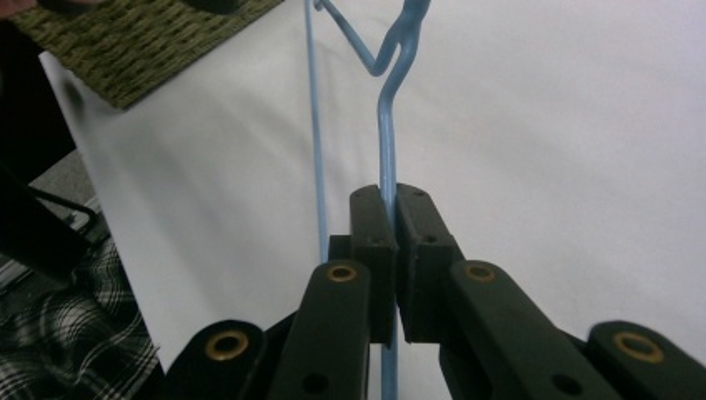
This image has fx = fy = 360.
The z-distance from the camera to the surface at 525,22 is 10 inches.
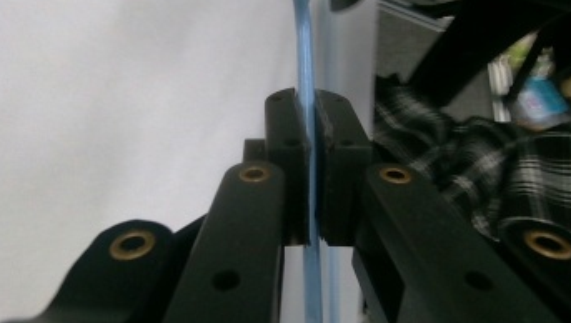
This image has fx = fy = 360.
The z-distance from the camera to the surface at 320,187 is 4 inches.
